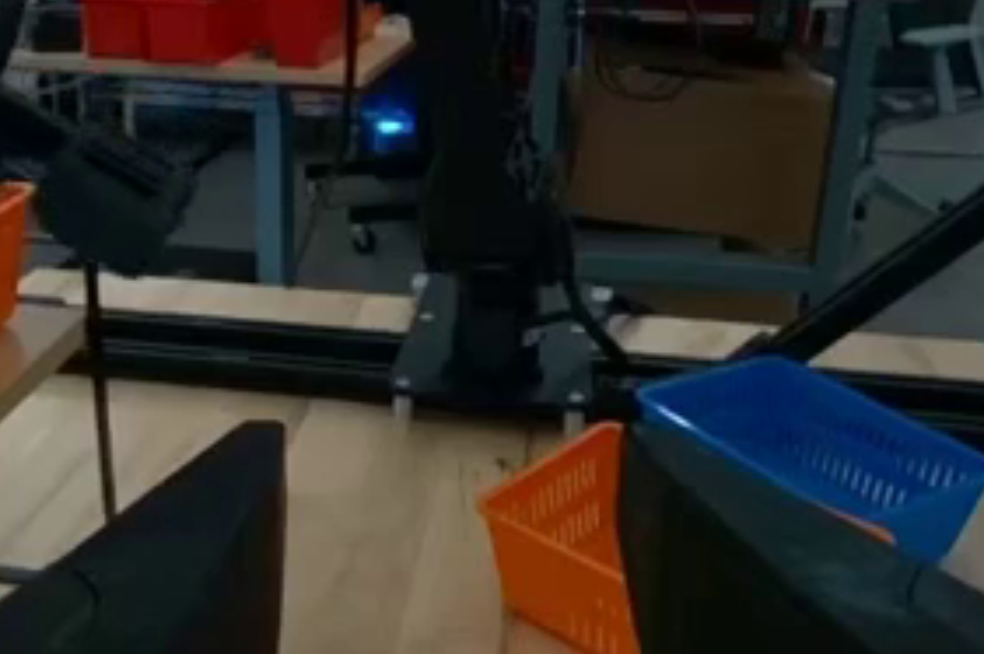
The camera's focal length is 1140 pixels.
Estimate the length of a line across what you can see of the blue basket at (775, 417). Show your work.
Physical size ≈ 16.1 cm
Edge pixels: (692, 374), (969, 516)
Apparent size = √((969 − 692)² + (516 − 374)²) = 311 px
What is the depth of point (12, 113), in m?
0.28
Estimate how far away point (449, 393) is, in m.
0.73
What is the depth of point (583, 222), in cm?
263.8
